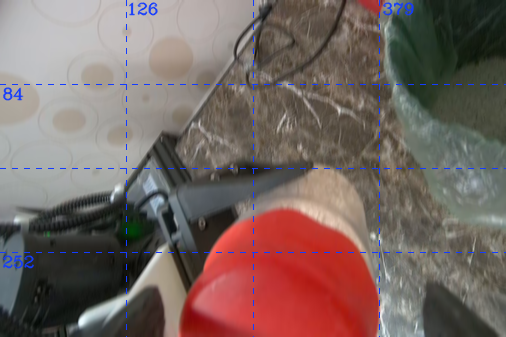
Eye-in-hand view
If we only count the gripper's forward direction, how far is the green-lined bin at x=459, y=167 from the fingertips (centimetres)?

about 11.4 cm

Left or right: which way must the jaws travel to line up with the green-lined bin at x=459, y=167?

right

